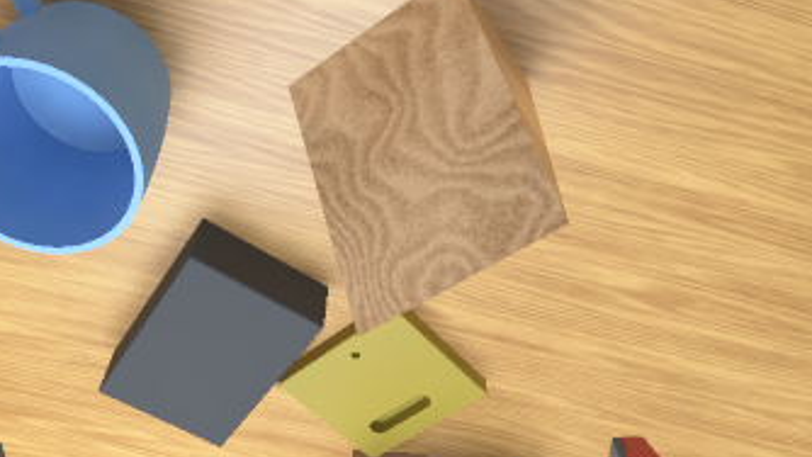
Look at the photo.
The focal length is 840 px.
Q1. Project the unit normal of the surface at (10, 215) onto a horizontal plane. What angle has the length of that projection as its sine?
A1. Approx. 89°

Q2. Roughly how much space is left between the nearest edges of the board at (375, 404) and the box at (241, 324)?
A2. Approx. 1 cm

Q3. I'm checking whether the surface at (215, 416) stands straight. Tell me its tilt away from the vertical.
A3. Approx. 90°

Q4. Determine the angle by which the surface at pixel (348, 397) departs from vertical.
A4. Approx. 90°

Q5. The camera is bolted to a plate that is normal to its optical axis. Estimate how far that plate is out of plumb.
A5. Approx. 57°

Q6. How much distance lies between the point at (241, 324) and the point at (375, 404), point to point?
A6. Approx. 10 cm

